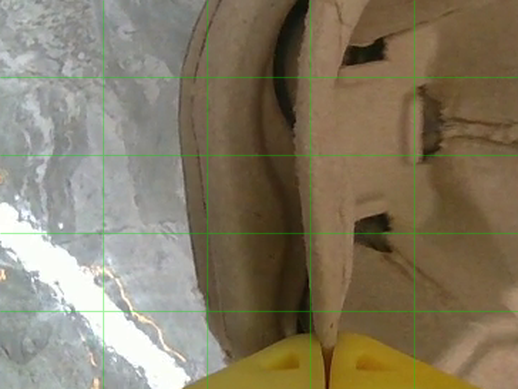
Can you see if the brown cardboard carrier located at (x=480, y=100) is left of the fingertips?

No.

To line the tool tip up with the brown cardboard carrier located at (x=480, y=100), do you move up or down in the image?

Up.

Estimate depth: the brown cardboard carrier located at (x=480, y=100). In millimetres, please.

143 millimeters.

